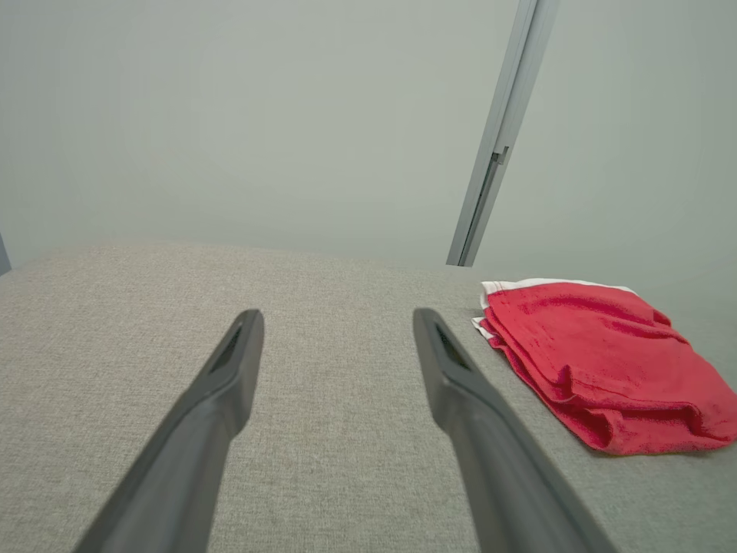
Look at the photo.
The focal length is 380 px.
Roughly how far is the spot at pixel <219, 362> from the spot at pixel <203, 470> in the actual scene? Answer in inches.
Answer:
About 1.0 in.
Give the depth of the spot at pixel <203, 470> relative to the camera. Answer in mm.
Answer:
About 63 mm.
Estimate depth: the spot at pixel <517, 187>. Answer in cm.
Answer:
About 79.7 cm.
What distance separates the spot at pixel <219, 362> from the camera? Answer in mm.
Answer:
About 82 mm.
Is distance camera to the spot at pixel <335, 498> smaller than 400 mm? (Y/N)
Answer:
Y.
